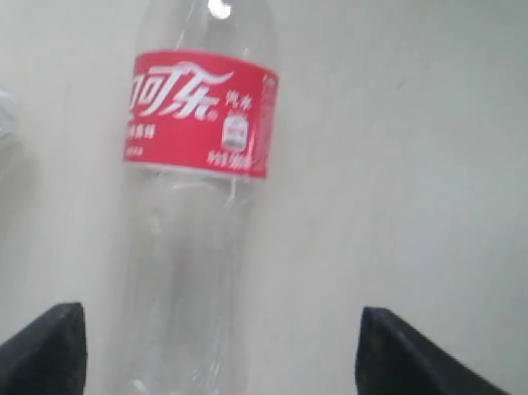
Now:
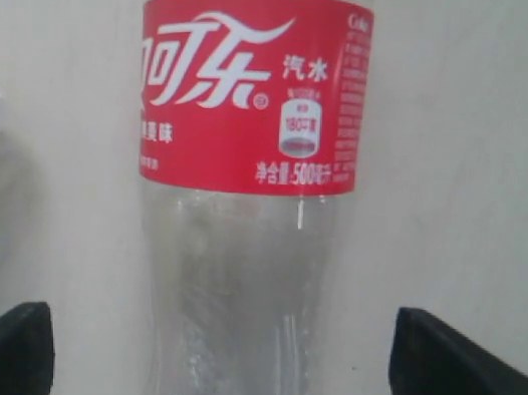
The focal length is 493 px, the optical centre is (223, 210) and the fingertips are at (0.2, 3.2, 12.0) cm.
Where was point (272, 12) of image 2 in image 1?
[220, 67]
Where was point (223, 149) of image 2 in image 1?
[187, 142]
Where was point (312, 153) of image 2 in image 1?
[242, 149]
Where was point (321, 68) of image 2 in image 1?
[248, 101]
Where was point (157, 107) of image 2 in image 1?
[144, 117]
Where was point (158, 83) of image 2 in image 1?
[146, 102]
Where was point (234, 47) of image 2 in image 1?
[198, 84]
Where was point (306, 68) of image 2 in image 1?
[239, 100]
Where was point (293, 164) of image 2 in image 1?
[230, 155]
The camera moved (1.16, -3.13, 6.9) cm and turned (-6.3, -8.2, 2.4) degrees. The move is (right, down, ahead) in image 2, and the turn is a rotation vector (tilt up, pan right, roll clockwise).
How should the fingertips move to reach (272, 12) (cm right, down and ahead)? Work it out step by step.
In image 1: (220, 67)
Lens distortion: small
With the camera's turn undone = (220, 67) rotated by (6.3, 8.2, -2.4) degrees = (285, 3)
Shift in x = 285 - 272 = 13 px
Pixels from centre = 285 - 223 = 62 px
Depth = (focal length · move right - pixels from centre · move ahead) / shift = (493 · 1.16 - 62 · 6.9) / 13 = (571.88 - 427.8) / 13 = 144.08 / 13 = 11.1 cm
Right of the camera = (x - centre x) · depth / focal length = (272 - 223) · 11.1 / 493 = 1.1 cm
Down from the camera = (y - centre y) · depth / focal length = (12 - 210) · 11.1 / 493 = -4.5 cm
From the fingertips = (right, down, depth) - fingertips = (1.1, -4.5, 11.1) - (0.2, 3.2, 12.0) = (0.9, -7.7, -0.9) cm
Would closing now pinch that exact spot? no
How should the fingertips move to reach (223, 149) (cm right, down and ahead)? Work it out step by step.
In image 1: (187, 142)
Lens distortion: small
With the camera's turn undone = (187, 142) rotated by (6.3, 8.2, -2.4) degrees = (254, 86)
Shift in y = 86 - 149 = -63 px
Pixels from centre = 86 - 210 = -124 px
Depth = (focal length · move down - pixels from centre · move ahead) / shift = (493 · (-3.13) - (-124) · 6.9) / (-63) = (-1543.09 - (-855.6)) / (-63) = -687.49 / (-63) = 10.9 cm
Right of the camera = (x - centre x) · depth / focal length = (223 - 223) · 10.9 / 493 = 0.0 cm
Down from the camera = (y - centre y) · depth / focal length = (149 - 210) · 10.9 / 493 = -1.3 cm
From the fingertips = (right, down, depth) - fingertips = (0.0, -1.3, 10.9) - (0.2, 3.2, 12.0) = (-0.2, -4.5, -1.1) cm
Would closing now pinch that exact spot? no
